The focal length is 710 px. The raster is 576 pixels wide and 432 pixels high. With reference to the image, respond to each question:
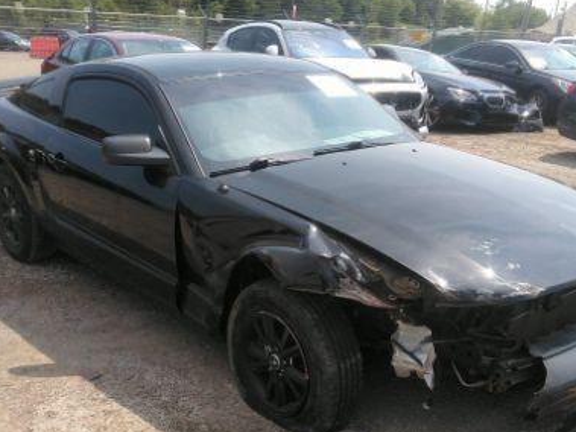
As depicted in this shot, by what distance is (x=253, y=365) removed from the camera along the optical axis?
3.22 m

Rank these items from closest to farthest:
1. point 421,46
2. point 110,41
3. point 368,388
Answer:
point 368,388
point 110,41
point 421,46

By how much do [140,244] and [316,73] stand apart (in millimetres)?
1536

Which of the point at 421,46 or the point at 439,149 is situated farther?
the point at 421,46

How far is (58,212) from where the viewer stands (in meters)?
4.65

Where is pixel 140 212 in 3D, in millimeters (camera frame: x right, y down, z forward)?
(-789, -18, 3817)

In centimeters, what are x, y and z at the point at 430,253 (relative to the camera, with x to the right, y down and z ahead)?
(57, 15, 282)

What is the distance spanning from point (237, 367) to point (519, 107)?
955cm

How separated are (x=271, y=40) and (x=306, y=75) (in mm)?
5884

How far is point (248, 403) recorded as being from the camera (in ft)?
10.8

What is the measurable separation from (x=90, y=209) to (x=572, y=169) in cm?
682

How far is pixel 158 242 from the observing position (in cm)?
373

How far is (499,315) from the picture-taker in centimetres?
267

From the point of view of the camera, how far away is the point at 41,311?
453cm

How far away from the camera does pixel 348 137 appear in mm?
4054

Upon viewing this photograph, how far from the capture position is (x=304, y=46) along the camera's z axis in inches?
396

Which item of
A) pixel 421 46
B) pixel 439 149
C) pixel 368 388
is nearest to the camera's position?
pixel 368 388

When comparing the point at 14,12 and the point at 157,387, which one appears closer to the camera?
the point at 157,387

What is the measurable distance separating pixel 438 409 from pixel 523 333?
799 millimetres

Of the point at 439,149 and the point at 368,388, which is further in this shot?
the point at 439,149

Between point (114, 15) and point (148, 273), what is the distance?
960 inches

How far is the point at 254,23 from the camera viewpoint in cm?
1042

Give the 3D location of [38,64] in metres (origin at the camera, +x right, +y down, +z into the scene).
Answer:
(-8.32, -5.02, 24.17)
